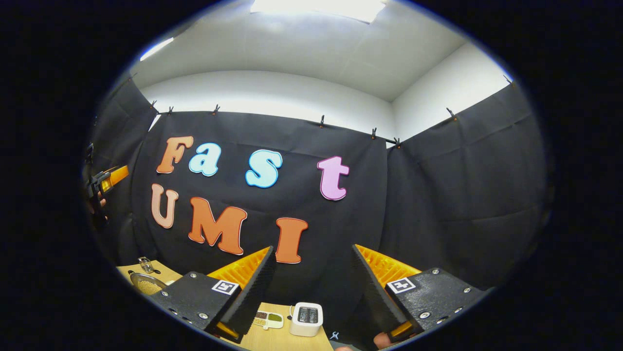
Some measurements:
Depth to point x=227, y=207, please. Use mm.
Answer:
Approx. 754 millimeters
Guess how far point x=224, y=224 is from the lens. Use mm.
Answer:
Approx. 730 millimeters
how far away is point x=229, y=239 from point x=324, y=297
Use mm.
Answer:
Approx. 682 millimeters
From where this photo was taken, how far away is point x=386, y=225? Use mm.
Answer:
Approx. 776 millimeters
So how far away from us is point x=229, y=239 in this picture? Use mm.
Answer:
Approx. 720 millimeters
